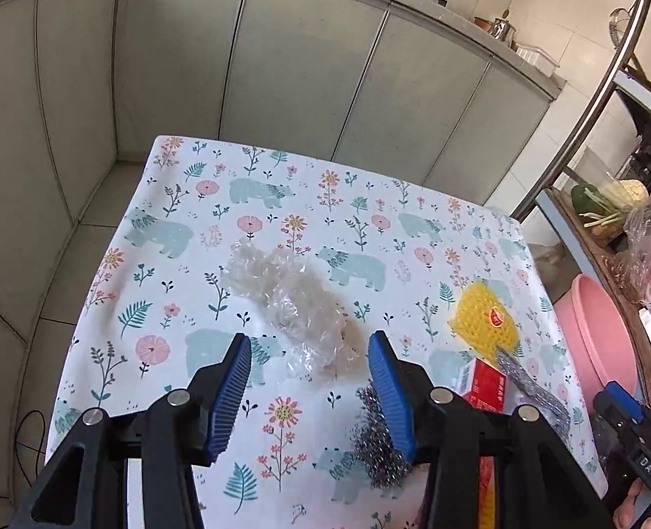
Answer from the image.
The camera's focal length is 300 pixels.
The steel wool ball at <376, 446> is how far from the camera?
approx. 15.1 centimetres

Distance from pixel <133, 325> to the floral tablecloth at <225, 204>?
approx. 14.1 centimetres

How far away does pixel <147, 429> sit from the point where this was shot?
approx. 5.9 centimetres

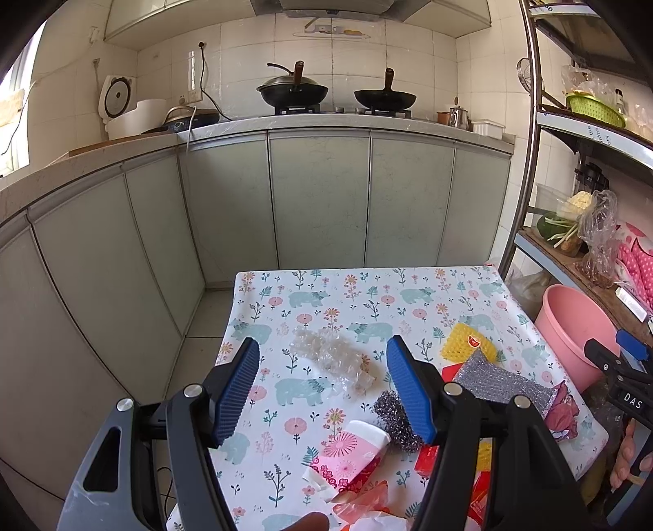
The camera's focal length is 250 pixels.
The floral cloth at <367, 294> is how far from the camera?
approx. 41.3 centimetres

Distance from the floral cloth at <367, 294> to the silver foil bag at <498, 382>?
approx. 25.3 centimetres

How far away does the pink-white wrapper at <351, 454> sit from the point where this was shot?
approx. 17.6 centimetres

